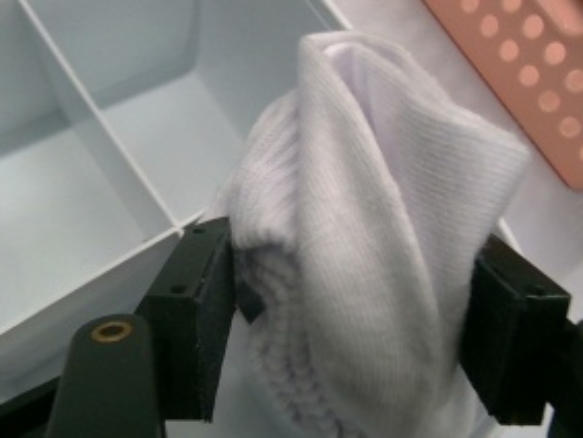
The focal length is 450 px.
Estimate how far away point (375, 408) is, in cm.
8.0
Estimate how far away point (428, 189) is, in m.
0.079
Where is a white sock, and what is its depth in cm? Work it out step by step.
Pixel: (366, 191)
Endpoints: (234, 228), (469, 275)
Size in pixels = √((469 − 234)² + (275 − 228)²) = 240 px
Real size ≈ 4.6 cm
Distance = focal length × real size ÷ size in pixels = 450 × 4.6 ÷ 240 = 8.6 cm
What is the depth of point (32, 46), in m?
0.135
